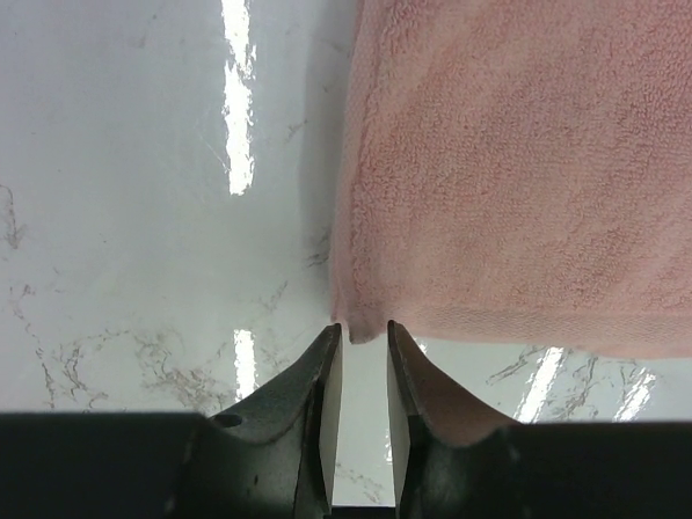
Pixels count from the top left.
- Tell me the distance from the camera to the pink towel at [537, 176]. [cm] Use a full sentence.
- The depth at the pink towel at [537, 176] is 14.4 cm.
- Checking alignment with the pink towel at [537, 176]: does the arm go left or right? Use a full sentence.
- Compared with the jaws, the pink towel at [537, 176] is off to the right.
